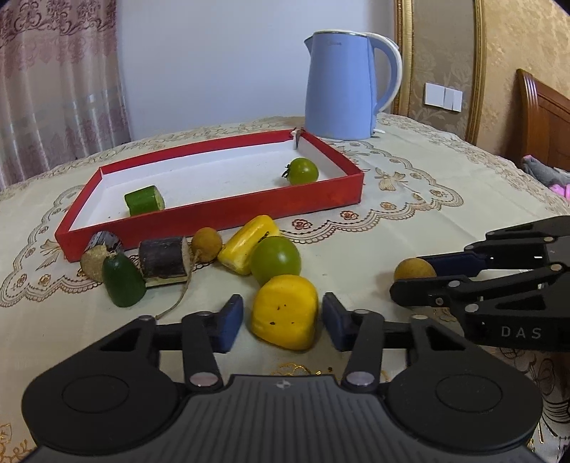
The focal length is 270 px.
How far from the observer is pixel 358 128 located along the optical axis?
49.6 centimetres

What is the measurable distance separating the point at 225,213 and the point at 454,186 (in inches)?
12.83

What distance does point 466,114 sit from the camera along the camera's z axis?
0.828m

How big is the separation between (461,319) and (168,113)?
1.338 meters

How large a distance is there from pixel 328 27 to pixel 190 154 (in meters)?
0.904

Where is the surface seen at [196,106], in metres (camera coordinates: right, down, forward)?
(-0.397, -0.601, 1.082)

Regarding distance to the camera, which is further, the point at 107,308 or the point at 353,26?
the point at 353,26

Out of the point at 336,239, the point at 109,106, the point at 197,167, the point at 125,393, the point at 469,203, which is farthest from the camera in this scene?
the point at 109,106

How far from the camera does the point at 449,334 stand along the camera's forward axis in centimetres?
7.5

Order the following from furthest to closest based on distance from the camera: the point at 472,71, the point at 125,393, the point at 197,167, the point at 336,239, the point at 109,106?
the point at 109,106, the point at 472,71, the point at 197,167, the point at 336,239, the point at 125,393

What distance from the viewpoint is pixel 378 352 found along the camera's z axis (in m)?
0.071

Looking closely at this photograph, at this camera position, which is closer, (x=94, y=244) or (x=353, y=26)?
(x=94, y=244)

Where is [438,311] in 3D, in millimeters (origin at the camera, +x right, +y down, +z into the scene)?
(109, 52, 160)

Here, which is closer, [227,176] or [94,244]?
[94,244]

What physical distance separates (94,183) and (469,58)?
4.113ft

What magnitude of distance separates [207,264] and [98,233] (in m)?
0.101

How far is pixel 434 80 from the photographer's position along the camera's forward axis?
0.777 m

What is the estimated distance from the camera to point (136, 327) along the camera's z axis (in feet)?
0.277

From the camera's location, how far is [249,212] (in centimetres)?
23.8

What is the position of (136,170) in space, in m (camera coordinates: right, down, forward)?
(-0.216, -0.099, 0.344)

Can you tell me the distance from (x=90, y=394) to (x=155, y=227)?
0.614 ft

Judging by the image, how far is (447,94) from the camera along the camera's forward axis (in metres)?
0.796

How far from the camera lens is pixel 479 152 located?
0.499 meters
